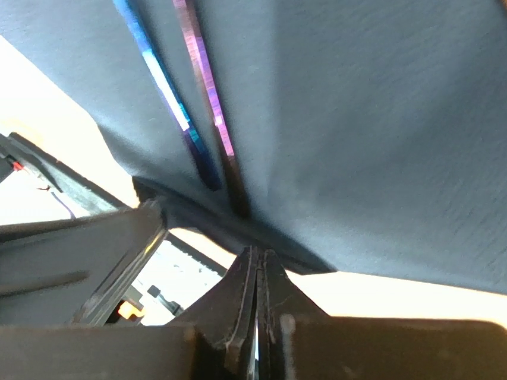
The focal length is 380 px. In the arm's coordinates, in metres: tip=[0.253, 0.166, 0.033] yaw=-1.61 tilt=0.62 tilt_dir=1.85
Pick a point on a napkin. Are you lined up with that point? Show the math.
Napkin: pixel (381, 133)
Spot straight below the gripper: (285, 215)
Offset right in the picture ≈ 0.024 m
Offset up in the picture ≈ 0.068 m
Picture right, in the arm's axes = (cos(yaw), sin(yaw)) = (cos(-1.61), sin(-1.61)) = (-0.039, -0.999)
Picture up, in the arm's axes = (-sin(yaw), cos(yaw)) = (0.999, -0.039)
Move = offset right × picture right + offset up × picture up = 0.024 × (-0.039, -0.999) + 0.068 × (0.999, -0.039) = (0.067, -0.027) m
New position = tip + move = (0.253, 0.166) + (0.067, -0.027) = (0.320, 0.139) m
Length of the move = √(0.067² + (-0.027)²) = 0.072 m
Lined up (within 0.02 m)? 0.072 ≥ 0.02, so no
